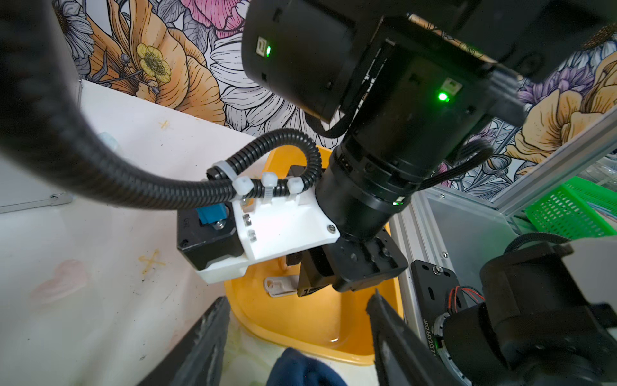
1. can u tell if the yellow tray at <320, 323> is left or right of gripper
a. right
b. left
a
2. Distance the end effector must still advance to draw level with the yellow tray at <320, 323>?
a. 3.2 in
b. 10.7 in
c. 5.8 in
a
